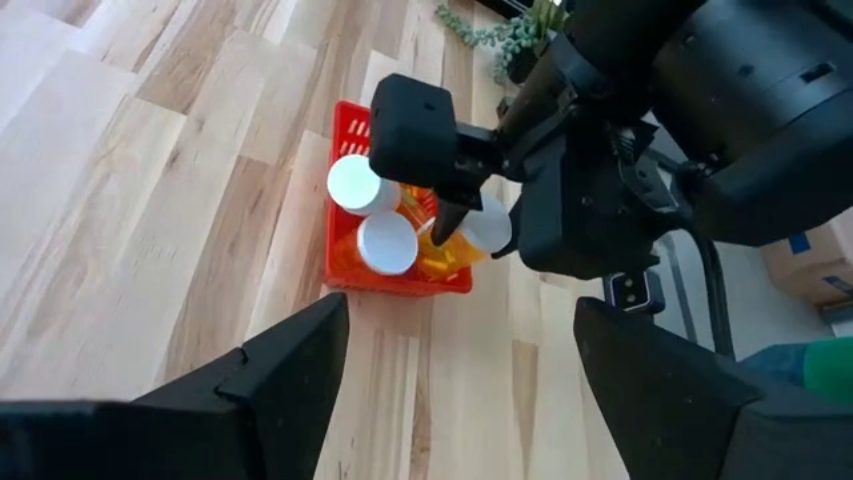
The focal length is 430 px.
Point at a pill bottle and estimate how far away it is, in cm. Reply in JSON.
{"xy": [481, 235], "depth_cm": 28.1}
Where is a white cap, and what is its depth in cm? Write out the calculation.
Pixel: (387, 238)
Opposite edges: (387, 212), (387, 274)
Apparent size = 274 - 212 = 62 px
True size ≈ 4.4 cm
Depth = focal length × true size / apparent size = 430 × 4.4 / 62 = 30.5 cm
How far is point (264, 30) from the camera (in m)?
0.415
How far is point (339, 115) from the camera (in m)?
0.344
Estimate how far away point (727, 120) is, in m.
0.129
